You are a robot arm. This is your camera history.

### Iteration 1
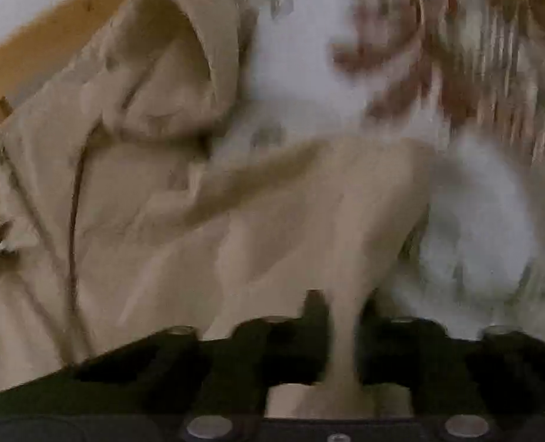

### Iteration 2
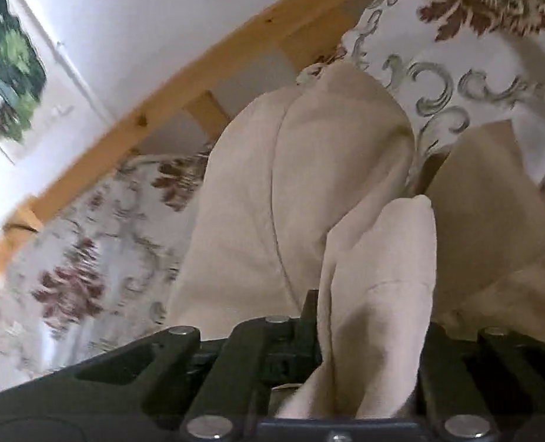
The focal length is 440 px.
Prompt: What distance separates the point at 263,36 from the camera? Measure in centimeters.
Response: Looking through the camera, the point at 263,36 is about 62.2 centimeters away.

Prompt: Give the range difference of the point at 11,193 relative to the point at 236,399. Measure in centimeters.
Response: The extra depth of the point at 11,193 over the point at 236,399 is 86.5 centimeters.

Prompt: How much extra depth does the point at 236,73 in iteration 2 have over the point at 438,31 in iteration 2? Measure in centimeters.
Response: The depth offset of the point at 236,73 in iteration 2 relative to the point at 438,31 in iteration 2 is 29.9 centimeters.

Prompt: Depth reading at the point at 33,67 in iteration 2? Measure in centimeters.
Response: From the lens, the point at 33,67 in iteration 2 is about 75.8 centimeters away.

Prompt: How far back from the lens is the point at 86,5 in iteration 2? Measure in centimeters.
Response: The depth of the point at 86,5 in iteration 2 is 68.4 centimeters.

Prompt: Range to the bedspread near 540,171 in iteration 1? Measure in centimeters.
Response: The distance from the camera to the bedspread near 540,171 in iteration 1 is 17.4 centimeters.

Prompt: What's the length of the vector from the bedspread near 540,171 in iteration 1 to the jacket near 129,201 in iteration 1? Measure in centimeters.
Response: A straight line from the bedspread near 540,171 in iteration 1 to the jacket near 129,201 in iteration 1 would be 22.5 centimeters long.

